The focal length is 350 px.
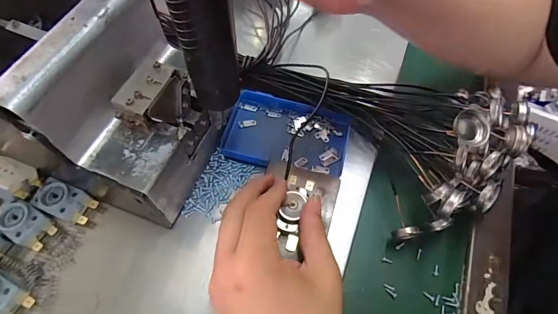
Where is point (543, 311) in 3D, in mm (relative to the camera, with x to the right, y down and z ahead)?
(208, 120, 278)

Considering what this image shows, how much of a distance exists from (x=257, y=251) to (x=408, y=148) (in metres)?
0.171

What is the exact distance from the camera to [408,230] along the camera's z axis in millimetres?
301

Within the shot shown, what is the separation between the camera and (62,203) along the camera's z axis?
298mm

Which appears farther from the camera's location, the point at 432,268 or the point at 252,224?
the point at 432,268

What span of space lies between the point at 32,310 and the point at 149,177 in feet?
0.474

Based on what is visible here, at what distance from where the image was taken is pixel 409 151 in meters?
0.312

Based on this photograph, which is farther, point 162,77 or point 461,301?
point 461,301

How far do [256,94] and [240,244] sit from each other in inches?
6.65

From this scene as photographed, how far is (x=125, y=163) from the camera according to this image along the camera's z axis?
24.8cm

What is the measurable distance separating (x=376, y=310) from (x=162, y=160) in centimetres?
21.1

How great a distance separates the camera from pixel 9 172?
299 millimetres

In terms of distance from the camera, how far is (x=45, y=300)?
286mm

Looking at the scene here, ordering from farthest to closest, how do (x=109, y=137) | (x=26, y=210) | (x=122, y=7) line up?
1. (x=26, y=210)
2. (x=109, y=137)
3. (x=122, y=7)

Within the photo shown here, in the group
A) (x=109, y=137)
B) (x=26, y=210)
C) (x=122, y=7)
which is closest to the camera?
(x=122, y=7)

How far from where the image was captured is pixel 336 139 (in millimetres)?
342

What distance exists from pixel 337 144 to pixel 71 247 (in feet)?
0.812

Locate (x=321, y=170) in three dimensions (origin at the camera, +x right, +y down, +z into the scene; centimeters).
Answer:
(4.0, 1.2, 33.0)

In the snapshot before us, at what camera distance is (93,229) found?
314 mm

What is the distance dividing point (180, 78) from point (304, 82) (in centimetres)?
13.7

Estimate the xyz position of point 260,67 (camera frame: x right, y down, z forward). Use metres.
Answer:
(-0.018, -0.092, 0.358)

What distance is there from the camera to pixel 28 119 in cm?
20.0

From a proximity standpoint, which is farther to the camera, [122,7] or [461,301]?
[461,301]
